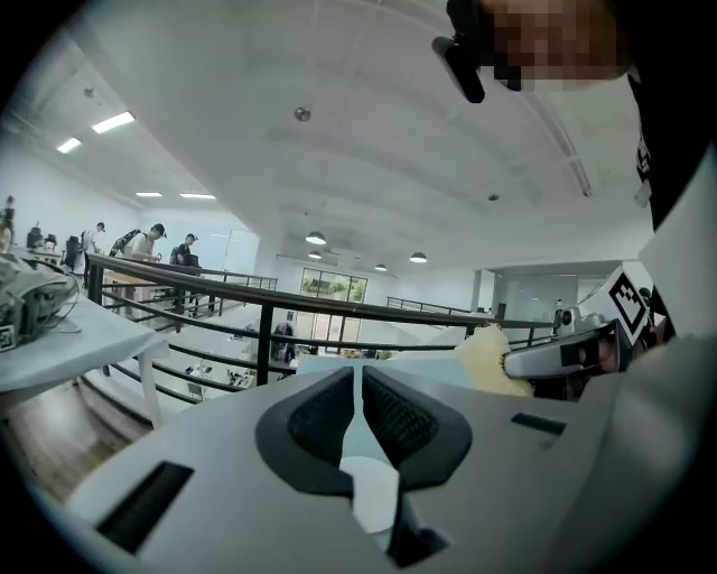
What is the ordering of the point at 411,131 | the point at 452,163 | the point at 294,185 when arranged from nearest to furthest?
the point at 411,131, the point at 452,163, the point at 294,185

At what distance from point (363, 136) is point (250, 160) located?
207.1 centimetres

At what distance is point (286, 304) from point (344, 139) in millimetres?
3286

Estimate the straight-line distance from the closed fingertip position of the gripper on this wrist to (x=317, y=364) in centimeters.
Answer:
65.7

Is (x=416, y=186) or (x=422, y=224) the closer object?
(x=416, y=186)

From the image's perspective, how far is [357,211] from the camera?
4.801 m

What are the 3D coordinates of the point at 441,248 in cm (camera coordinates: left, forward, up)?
(-284.7, 533.8, 124.1)

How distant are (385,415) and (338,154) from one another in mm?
3940

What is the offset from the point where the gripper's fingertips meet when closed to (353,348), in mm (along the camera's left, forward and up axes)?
(32, 817, -305)

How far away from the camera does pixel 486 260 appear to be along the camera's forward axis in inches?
159.74

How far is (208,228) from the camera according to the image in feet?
12.812

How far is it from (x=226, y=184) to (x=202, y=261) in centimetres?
294.1

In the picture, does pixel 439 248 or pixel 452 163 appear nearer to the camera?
pixel 452 163

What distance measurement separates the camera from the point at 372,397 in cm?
9.1

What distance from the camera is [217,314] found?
2943mm

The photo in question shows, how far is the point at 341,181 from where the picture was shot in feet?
12.163

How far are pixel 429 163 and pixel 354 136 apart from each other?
1527 millimetres

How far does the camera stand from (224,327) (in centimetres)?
73.9

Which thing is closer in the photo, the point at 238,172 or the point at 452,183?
the point at 238,172

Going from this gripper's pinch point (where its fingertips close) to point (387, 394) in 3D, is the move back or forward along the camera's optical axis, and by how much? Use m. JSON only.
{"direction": "back", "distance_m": 0.030}

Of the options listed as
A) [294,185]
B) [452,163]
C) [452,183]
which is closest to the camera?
[452,163]

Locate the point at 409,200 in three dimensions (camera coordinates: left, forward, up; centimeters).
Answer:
(-133.3, 401.9, 219.3)

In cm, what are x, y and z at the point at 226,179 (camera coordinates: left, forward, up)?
(213.3, 209.6, 171.5)

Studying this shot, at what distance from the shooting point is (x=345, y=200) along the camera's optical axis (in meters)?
4.384

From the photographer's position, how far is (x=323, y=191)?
4.099m

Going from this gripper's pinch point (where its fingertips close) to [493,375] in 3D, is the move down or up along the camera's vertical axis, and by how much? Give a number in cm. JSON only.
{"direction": "down", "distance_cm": 2.8}

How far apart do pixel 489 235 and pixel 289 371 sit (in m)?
5.372
